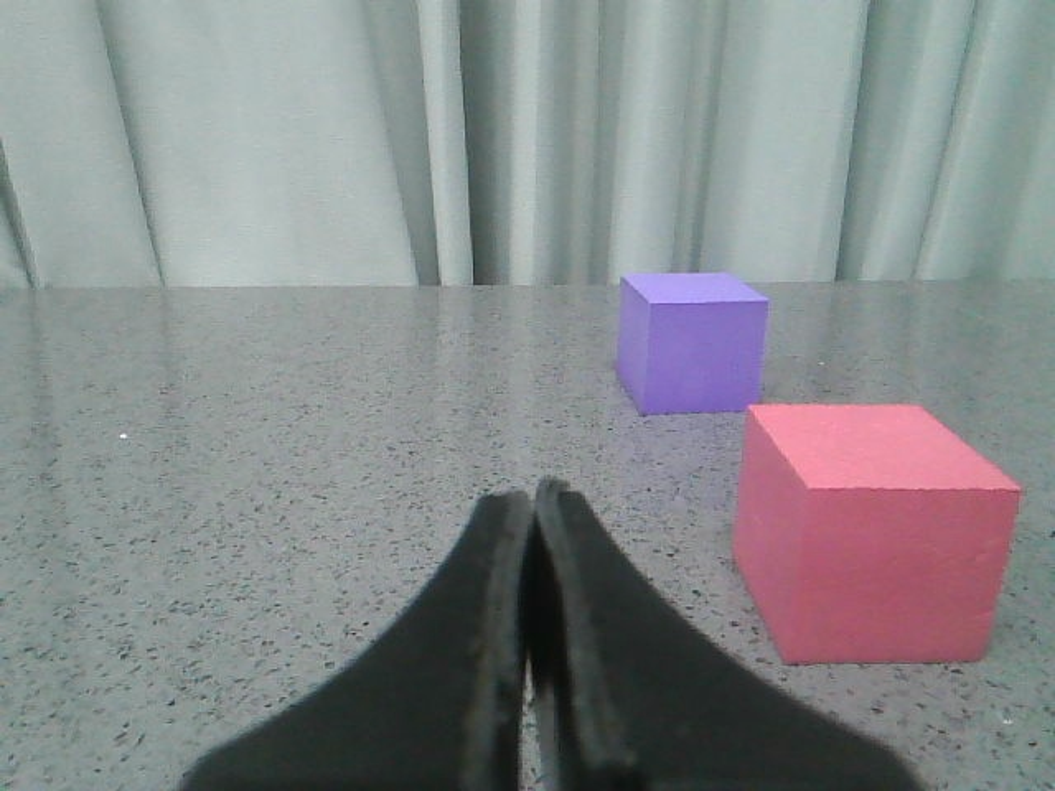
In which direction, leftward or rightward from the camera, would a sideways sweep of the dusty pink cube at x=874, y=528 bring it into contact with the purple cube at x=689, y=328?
leftward
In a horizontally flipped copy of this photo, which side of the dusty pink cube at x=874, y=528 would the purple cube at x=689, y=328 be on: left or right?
right
